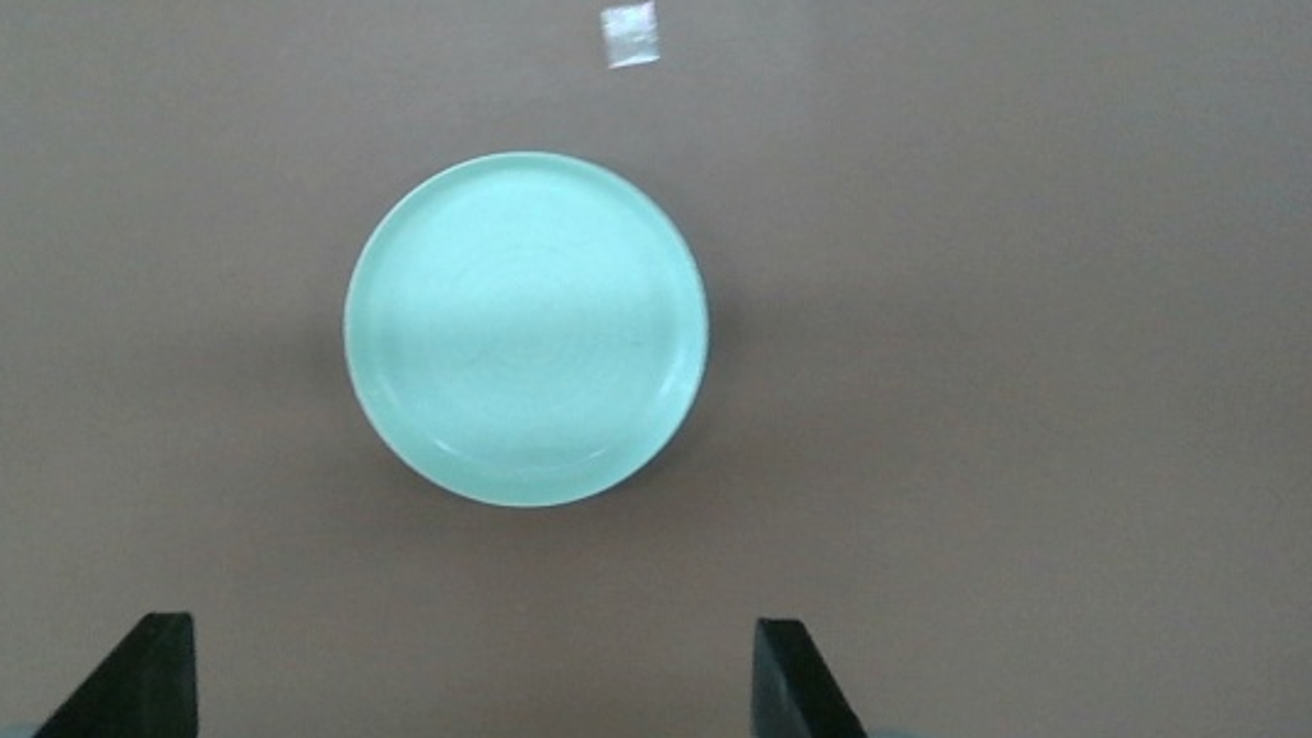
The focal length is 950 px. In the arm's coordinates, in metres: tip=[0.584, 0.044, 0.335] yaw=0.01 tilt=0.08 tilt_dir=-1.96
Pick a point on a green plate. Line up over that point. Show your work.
Green plate: pixel (526, 331)
Going straight down, the gripper lands at: (537, 299)
Error right in the picture ≈ -0.006 m
Error up in the picture ≈ -0.017 m
Picture right, in the arm's axes = (cos(yaw), sin(yaw)) = (cos(0.01), sin(0.01)) = (1.000, 0.010)
Picture up, in the arm's axes = (-sin(yaw), cos(yaw)) = (-0.010, 1.000)
Move = error right × picture right + error up × picture up = -0.006 × (1.000, 0.010) + (-0.017) × (-0.010, 1.000) = (-0.006, -0.017) m
Goal = tip + move = (0.584, 0.044) + (-0.006, -0.017) = (0.578, 0.027) m
Distance to move = √((-0.006)² + (-0.017)²) = 0.018 m
Already lined up (within 0.02 m)? 0.018 < 0.02, so yes
